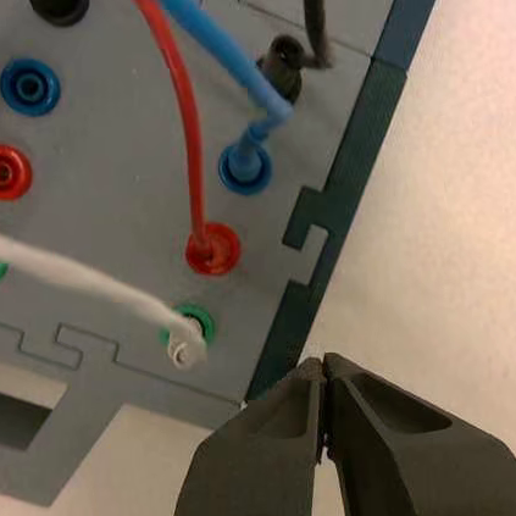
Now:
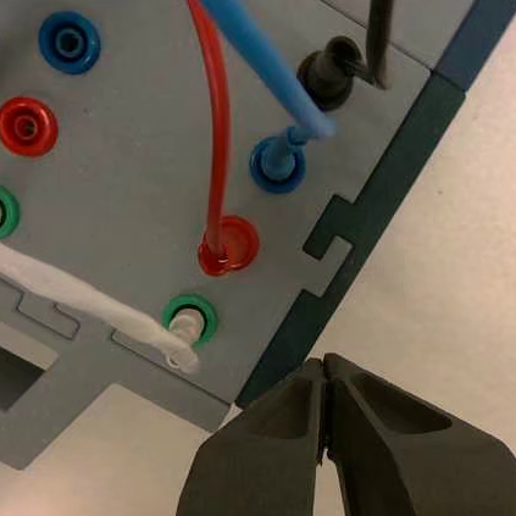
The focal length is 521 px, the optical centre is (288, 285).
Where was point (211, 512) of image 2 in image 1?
on the gripper
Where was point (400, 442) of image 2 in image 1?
on the gripper
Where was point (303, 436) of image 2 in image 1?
on the gripper
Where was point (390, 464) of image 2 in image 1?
on the gripper
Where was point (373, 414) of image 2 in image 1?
on the gripper
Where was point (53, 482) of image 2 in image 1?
out of view
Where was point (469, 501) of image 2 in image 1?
on the gripper
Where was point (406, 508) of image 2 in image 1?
on the gripper
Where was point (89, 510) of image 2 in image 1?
out of view
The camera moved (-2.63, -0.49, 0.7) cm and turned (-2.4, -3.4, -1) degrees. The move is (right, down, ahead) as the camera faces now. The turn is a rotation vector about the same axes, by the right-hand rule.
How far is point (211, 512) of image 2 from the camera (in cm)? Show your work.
Same point in image 1: it moves with the camera, so can't triangulate
Estimated depth: about 7.0 cm
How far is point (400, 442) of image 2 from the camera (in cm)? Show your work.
Same point in image 1: it moves with the camera, so can't triangulate
Estimated depth: about 8.5 cm
